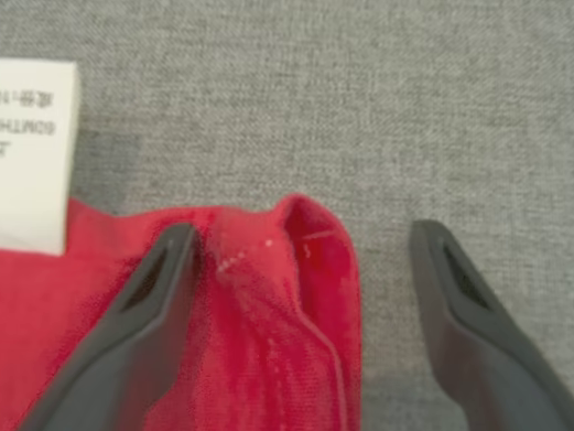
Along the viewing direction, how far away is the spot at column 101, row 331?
The distance between the lens and the spot at column 101, row 331 is 7.8 cm.
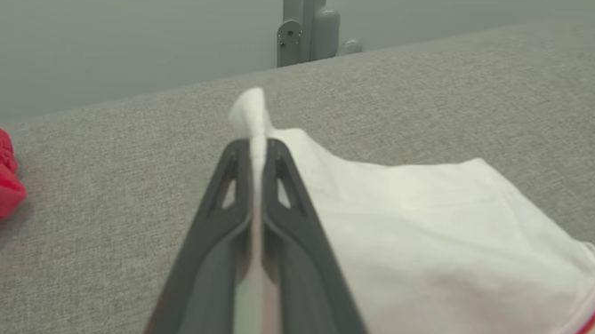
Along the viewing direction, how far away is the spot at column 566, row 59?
The distance between the lens and the spot at column 566, row 59 is 31.8 cm.
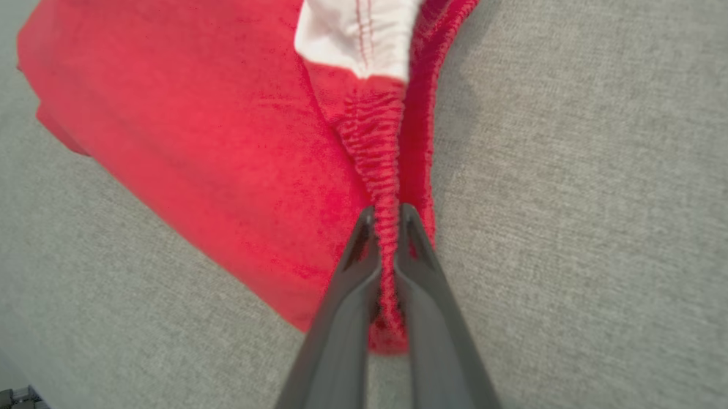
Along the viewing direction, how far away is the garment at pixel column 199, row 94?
The distance between the lens and the garment at pixel column 199, row 94 is 12.5 cm.
